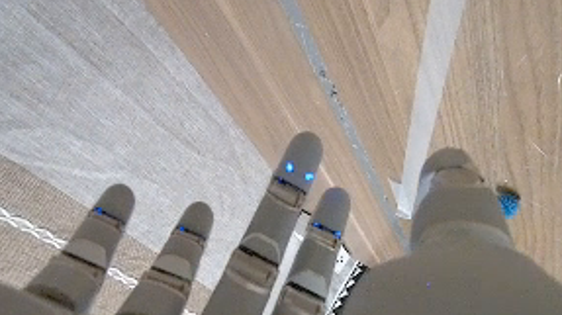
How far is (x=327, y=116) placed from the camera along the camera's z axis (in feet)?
1.510

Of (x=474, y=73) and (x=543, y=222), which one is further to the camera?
(x=543, y=222)

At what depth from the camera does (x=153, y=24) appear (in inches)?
22.31

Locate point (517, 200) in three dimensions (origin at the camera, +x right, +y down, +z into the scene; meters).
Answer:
(0.187, 0.034, 0.350)

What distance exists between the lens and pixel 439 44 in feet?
0.920

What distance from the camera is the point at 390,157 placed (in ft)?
1.431

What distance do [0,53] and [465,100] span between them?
1.430ft

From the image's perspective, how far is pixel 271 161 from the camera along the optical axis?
2.413ft

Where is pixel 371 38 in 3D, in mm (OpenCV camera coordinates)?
(61, -73, 319)

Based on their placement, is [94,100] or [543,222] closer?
[543,222]

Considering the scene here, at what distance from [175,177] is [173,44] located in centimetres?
16.6

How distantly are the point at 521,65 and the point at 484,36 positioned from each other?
2.5cm

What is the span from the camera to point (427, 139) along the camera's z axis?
14.58 inches

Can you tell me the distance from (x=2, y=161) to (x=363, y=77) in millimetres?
386

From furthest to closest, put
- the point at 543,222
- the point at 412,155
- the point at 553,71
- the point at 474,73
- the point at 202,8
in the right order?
the point at 202,8 > the point at 412,155 > the point at 543,222 > the point at 474,73 > the point at 553,71

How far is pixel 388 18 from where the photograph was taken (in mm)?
292

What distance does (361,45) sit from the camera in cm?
33.3

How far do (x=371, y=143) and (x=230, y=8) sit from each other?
0.177 meters

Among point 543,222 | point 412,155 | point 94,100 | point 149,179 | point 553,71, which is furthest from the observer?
point 149,179

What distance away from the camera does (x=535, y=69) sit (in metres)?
0.247

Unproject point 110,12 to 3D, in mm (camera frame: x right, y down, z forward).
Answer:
(-195, -148, 526)

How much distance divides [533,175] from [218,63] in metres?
0.363

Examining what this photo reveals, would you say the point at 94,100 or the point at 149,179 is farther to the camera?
the point at 149,179
